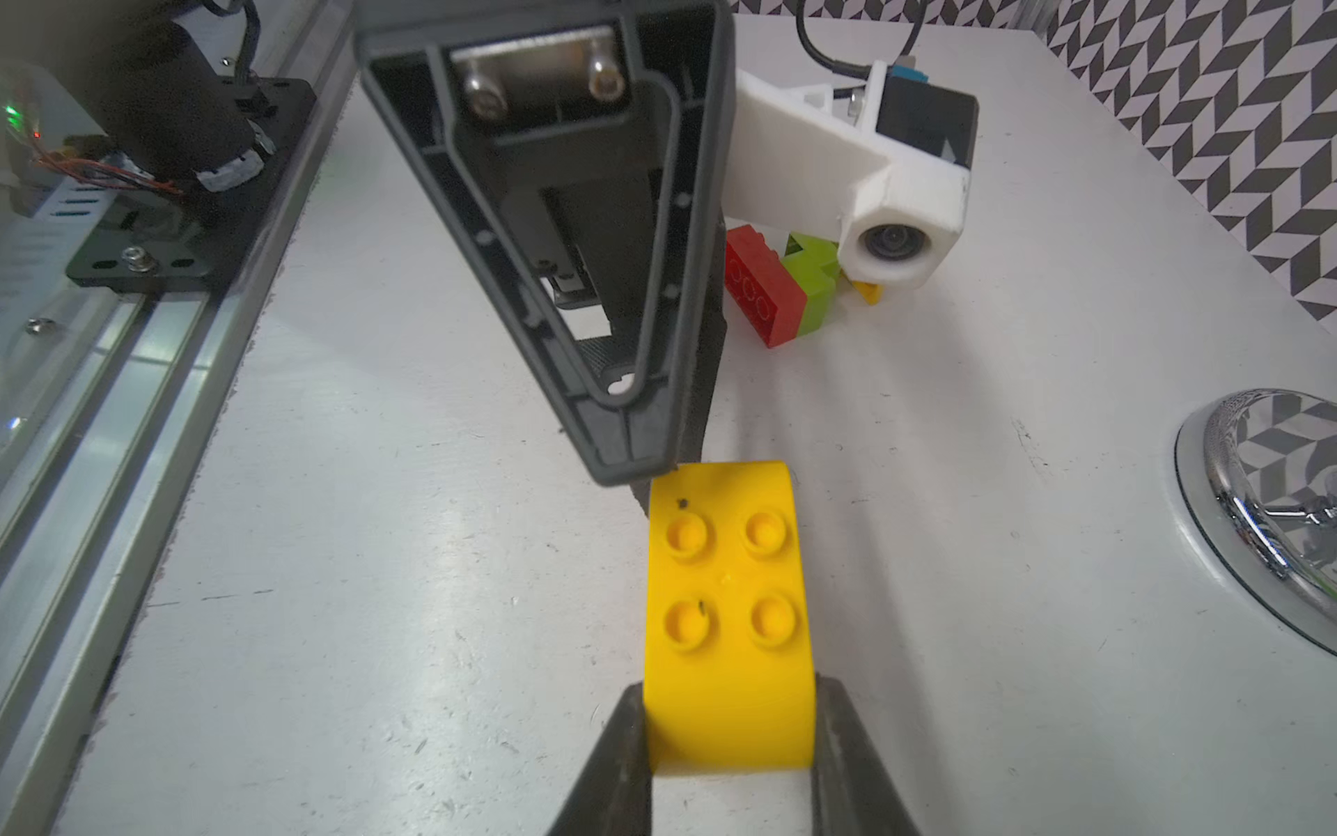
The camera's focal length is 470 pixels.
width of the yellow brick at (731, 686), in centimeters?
Approximately 3.0 centimeters

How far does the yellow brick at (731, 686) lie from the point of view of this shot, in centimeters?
Approximately 8.3 centimeters

